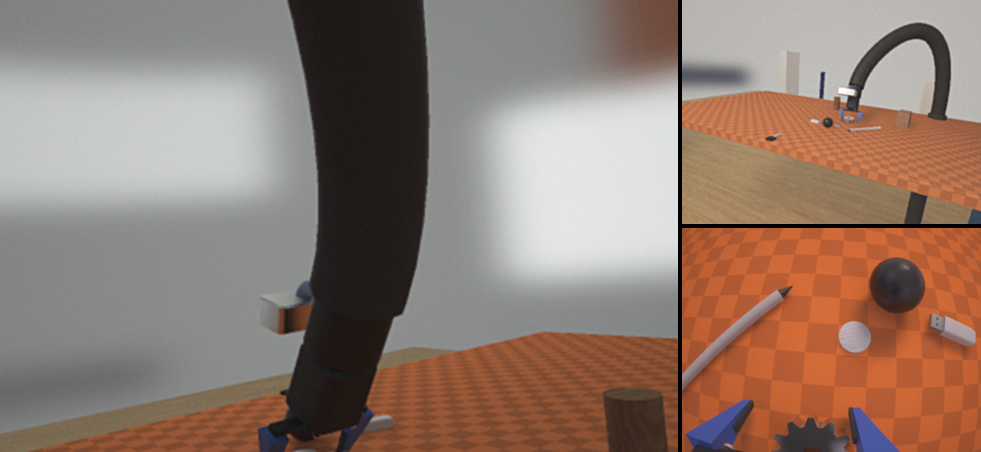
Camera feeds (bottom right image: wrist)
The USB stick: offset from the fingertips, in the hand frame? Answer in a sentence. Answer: You'd move 11.6 cm to the right, 4.5 cm up and 2.3 cm forward.
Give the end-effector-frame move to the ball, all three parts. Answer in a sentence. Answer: You'd move 5.9 cm to the right, 7.4 cm up and 1.0 cm forward.
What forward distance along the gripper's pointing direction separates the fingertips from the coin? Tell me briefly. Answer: Close to 2.9 cm.
